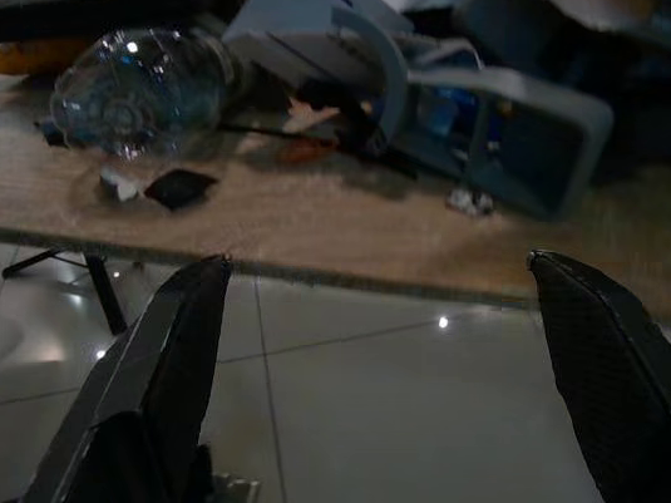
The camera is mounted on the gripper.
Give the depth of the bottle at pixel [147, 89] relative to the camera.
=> 8.5 in.
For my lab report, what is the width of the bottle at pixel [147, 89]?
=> 2.1 in.
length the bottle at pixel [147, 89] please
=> 3.4 in.
